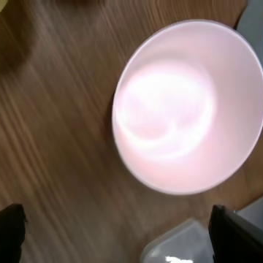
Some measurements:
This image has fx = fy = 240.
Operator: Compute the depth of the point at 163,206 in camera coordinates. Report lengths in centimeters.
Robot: 23.3 centimeters, roughly.
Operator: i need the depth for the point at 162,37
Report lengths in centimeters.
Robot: Depth: 16.9 centimeters.
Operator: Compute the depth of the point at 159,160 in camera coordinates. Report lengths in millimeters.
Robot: 206 millimeters from the camera.
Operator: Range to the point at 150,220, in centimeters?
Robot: The camera is 23.1 centimeters from the point at 150,220.
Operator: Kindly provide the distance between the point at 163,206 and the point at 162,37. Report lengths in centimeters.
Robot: That's roughly 15.4 centimeters.
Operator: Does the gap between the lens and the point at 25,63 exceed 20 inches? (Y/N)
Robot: N
